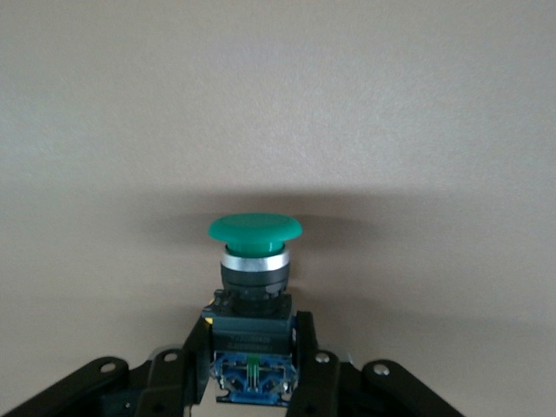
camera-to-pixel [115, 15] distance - 6.8 in
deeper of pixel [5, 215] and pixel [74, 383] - pixel [5, 215]
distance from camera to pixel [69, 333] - 7.7 in
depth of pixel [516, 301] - 6.6 in
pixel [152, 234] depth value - 7.2 in
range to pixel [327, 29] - 6.4 in
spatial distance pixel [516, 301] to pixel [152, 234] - 7.6 in
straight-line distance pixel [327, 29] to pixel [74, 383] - 7.0 in
